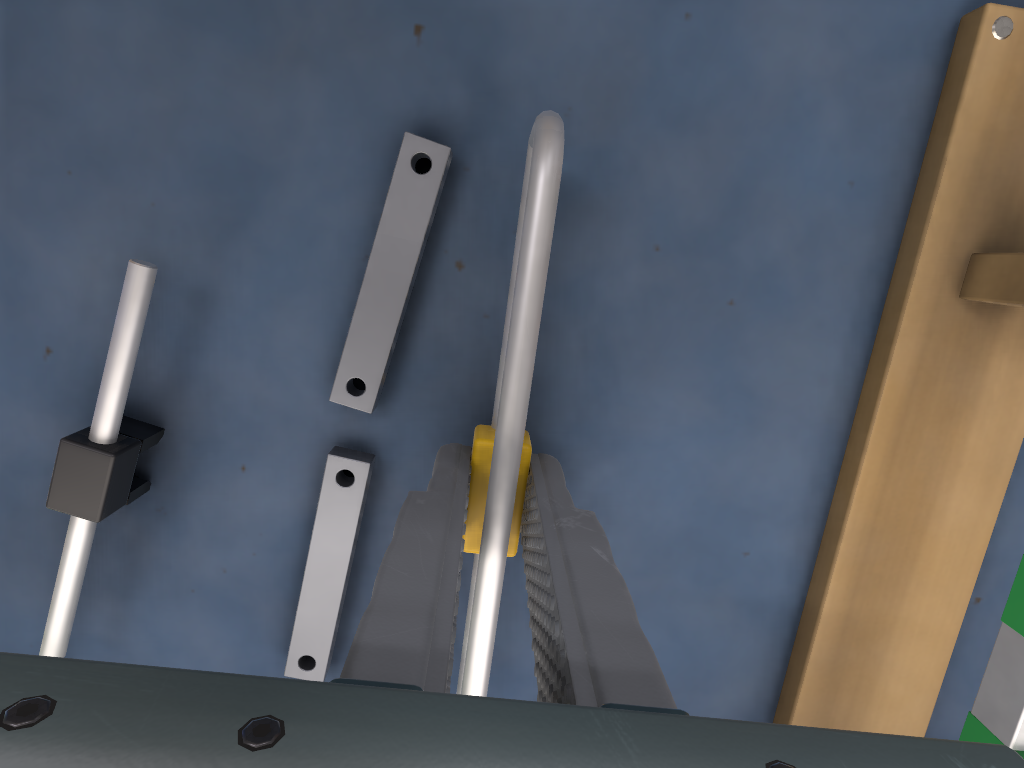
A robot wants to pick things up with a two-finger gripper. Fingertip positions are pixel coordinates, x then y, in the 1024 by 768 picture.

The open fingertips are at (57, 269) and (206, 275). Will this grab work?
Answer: No

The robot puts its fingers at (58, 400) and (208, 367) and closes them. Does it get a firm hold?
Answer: Yes

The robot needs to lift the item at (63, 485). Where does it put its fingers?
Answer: [[98, 367], [184, 394]]

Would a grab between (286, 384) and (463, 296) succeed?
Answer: No

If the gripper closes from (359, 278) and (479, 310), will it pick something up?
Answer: No

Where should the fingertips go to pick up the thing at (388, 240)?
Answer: [[351, 246], [445, 260]]

